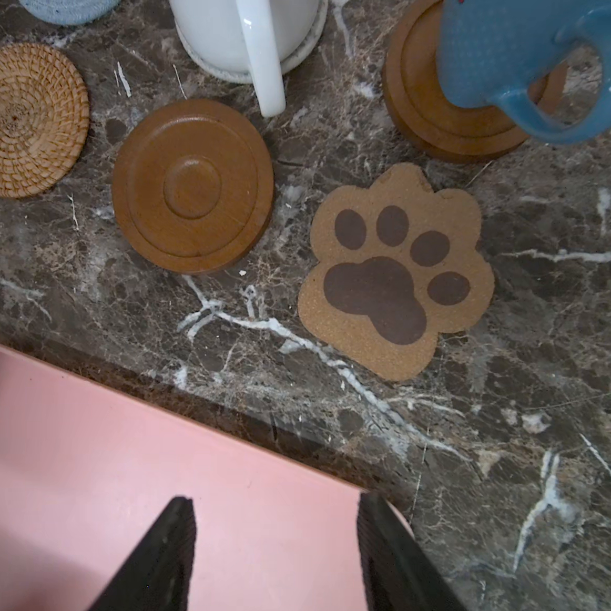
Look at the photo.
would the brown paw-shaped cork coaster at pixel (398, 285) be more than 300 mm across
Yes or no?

No.

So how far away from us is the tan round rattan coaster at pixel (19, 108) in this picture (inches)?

Somewhere near 9.9 in.

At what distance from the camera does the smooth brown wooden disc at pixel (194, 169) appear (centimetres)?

23.7 cm.

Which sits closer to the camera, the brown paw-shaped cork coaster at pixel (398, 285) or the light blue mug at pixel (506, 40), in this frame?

the light blue mug

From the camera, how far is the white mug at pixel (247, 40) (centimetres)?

Around 17.2 cm.

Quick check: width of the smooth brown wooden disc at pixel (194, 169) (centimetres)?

About 10.8 cm across.

